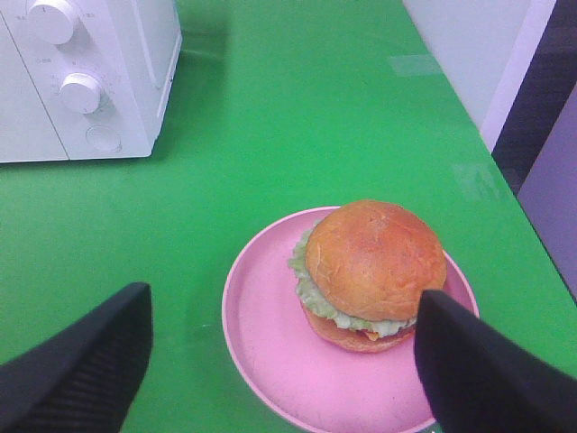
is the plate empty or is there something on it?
Not empty, there's food on it
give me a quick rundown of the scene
A burger with lettuce sits on a round pink plate on a green surface. A white box-like object with round knobs is at the top left, and two dark gripper fingers poke in from the bottom corners.
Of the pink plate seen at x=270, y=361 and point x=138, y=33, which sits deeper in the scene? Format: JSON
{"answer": "point x=138, y=33"}
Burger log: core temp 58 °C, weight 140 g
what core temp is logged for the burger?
The burger's logged core temp is 58 °C.
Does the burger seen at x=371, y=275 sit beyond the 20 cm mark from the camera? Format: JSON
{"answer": true}
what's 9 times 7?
63
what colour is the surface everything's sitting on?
Green
